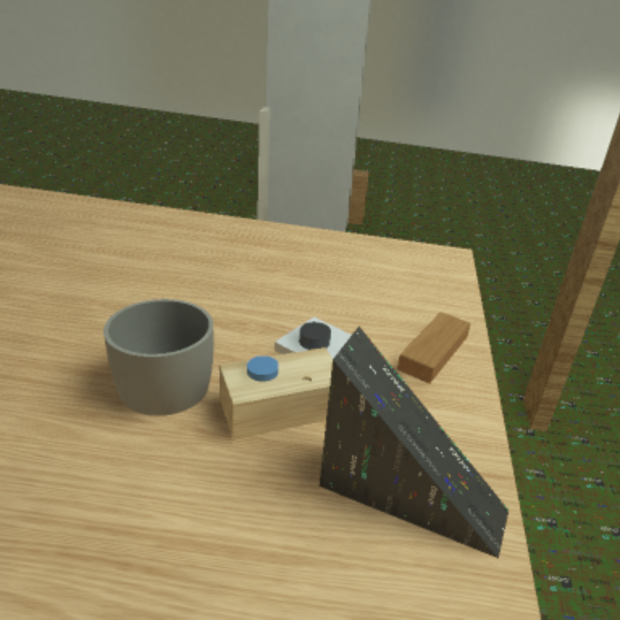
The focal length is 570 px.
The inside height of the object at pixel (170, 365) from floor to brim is 61 millimeters.
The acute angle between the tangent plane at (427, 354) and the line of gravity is 89°.
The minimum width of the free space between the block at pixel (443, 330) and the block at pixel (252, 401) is 78 millimeters.
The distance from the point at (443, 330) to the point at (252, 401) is 239 millimeters.
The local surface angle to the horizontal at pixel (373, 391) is 41°.
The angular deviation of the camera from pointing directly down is 58°.
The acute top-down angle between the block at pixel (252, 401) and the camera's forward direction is 68°.
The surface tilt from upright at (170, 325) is 3°.
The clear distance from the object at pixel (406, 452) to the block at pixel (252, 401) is 35 millimeters.
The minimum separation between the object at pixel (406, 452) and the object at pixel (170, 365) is 129 millimeters.
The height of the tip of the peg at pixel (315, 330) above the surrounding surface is 14 millimeters.
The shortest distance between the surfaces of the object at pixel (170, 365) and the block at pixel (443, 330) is 180 millimeters.
